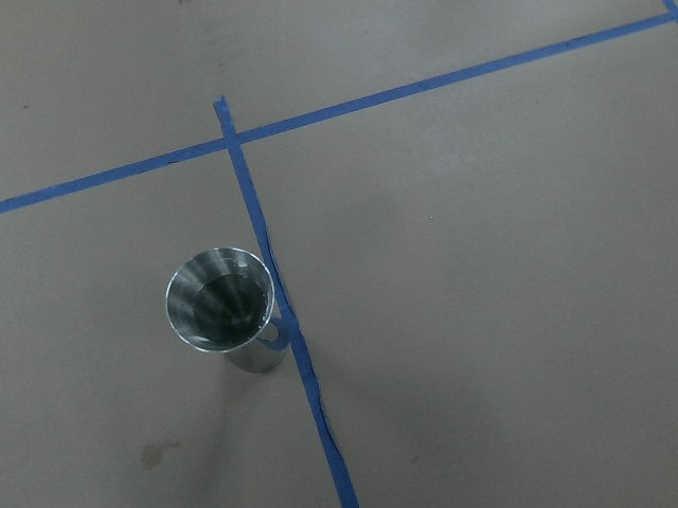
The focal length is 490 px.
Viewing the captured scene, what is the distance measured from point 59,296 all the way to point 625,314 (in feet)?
1.267

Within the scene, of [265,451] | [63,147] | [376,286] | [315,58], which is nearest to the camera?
[265,451]

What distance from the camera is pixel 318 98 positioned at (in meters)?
0.390

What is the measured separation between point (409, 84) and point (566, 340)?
0.227 meters

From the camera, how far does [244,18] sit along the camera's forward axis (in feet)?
1.361

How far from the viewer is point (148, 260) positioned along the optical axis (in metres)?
0.343

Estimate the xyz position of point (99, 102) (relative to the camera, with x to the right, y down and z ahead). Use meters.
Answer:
(-0.188, -0.121, 0.384)

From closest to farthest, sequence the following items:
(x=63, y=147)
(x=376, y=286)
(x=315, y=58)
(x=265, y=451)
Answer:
(x=265, y=451) → (x=376, y=286) → (x=63, y=147) → (x=315, y=58)

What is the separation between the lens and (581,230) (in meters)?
0.358

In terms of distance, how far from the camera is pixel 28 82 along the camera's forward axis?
38.9 centimetres

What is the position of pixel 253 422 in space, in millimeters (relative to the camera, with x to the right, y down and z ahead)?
(-54, 105, 310)

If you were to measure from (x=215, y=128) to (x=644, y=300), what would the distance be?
335 mm

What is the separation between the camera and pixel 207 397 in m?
0.314

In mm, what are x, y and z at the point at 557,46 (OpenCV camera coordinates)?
(183, -177, 413)

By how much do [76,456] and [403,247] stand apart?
249mm

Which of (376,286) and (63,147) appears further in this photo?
(63,147)

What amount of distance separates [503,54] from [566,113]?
72 millimetres

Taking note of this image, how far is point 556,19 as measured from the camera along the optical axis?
1.386 ft

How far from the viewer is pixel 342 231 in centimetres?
35.4

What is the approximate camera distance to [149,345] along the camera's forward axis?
324mm

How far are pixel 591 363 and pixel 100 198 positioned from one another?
0.361 metres

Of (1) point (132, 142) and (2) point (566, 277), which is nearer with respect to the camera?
(2) point (566, 277)

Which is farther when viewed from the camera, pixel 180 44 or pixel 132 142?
pixel 180 44
